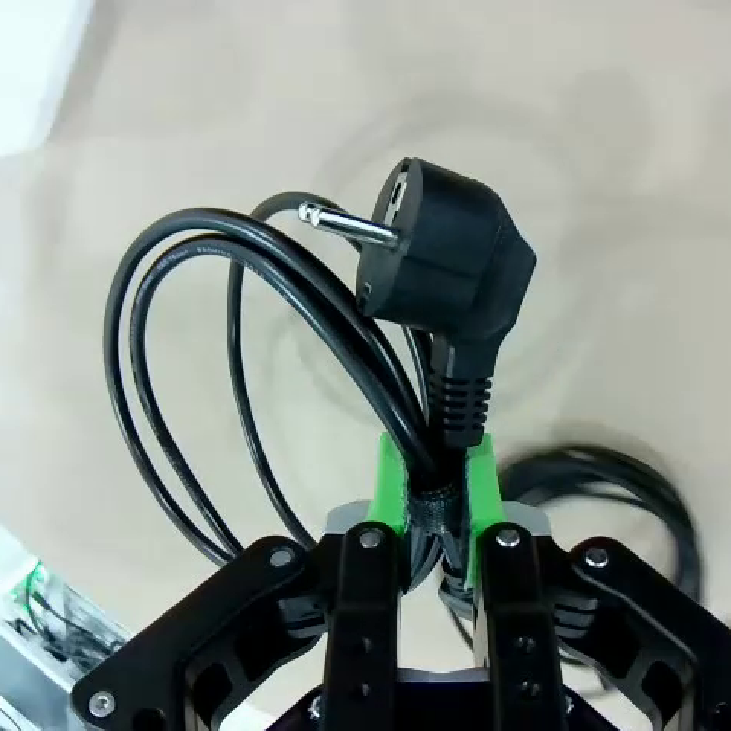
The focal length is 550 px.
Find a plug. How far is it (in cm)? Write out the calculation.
Pixel: (446, 260)
Endpoints: (396, 321), (526, 241)
Size in the image = √((526 − 396)² + (321 − 241)²) = 153 px
Actual size ≈ 3.4 cm
Depth = focal length × actual size ÷ size in the image = 550 × 3.4 ÷ 153 = 12.2 cm
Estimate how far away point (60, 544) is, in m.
0.410
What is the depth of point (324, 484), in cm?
31.5
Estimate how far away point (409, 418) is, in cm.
13.8
